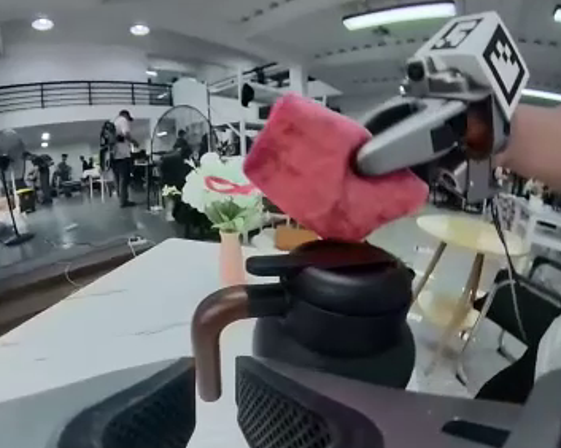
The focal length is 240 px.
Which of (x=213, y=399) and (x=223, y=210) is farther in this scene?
(x=223, y=210)

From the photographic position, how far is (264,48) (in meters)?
3.354

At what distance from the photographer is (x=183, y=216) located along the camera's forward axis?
233.9 cm

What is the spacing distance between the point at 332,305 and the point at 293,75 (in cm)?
486.8

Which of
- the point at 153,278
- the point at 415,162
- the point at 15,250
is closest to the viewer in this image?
the point at 415,162

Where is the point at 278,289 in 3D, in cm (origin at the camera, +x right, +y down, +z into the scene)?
(0.0, 4.4, 16.0)

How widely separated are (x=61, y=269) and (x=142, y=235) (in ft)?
3.177

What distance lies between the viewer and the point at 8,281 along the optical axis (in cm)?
115.9

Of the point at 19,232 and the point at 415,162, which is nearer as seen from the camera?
the point at 415,162

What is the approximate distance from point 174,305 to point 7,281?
7.207ft

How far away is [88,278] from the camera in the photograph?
5.327ft

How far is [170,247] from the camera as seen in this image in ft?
2.449

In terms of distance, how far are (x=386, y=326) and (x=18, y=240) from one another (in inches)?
148.92

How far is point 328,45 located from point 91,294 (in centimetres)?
472.2

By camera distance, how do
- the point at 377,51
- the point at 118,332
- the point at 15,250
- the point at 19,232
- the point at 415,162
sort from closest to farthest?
the point at 415,162 < the point at 118,332 < the point at 15,250 < the point at 19,232 < the point at 377,51

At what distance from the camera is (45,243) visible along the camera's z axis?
1939 millimetres

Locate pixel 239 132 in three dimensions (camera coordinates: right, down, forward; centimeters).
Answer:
(-43.7, -105.1, 264.5)

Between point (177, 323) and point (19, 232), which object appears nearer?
point (177, 323)

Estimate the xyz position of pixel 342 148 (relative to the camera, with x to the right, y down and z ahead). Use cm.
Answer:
(4.8, -5.7, 18.4)

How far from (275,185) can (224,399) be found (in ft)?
0.893

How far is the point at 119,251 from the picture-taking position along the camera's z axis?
1957 mm

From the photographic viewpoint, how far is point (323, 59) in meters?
4.205

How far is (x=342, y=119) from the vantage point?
18.0 centimetres
